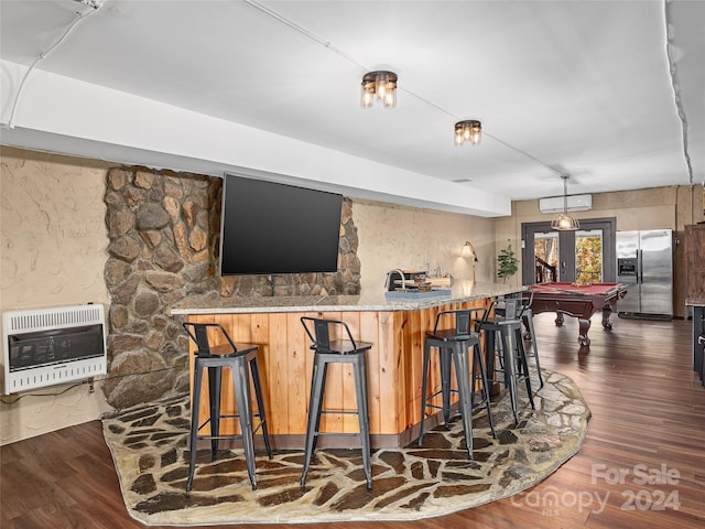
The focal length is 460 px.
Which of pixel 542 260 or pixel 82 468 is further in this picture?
pixel 542 260

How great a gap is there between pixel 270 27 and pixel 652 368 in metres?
4.99

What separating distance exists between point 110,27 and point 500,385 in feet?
13.3

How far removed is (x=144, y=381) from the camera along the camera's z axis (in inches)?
161

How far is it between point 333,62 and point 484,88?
1171mm

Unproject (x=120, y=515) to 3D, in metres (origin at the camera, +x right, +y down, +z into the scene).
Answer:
(-1.18, 1.28, 2.36)

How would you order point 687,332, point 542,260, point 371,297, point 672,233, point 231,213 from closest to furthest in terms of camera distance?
point 371,297 < point 231,213 < point 687,332 < point 672,233 < point 542,260

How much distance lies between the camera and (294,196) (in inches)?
190

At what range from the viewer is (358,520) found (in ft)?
7.44

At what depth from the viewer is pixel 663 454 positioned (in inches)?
114

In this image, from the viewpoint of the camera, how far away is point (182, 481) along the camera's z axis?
269 cm

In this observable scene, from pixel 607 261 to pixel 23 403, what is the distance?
31.6ft

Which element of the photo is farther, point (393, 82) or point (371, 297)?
point (371, 297)

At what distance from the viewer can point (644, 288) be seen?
8414 mm

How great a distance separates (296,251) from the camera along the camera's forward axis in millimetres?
5004

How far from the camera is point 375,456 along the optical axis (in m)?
2.95

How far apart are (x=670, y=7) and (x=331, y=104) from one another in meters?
2.21

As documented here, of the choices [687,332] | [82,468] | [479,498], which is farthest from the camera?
[687,332]

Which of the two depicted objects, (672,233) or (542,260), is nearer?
(672,233)

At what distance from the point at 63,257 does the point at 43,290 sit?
0.29 meters

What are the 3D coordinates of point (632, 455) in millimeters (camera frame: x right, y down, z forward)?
(1746, 1190, 2879)

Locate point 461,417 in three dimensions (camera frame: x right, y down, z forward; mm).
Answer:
(862, 1212, 3672)

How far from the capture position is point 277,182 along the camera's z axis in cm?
480
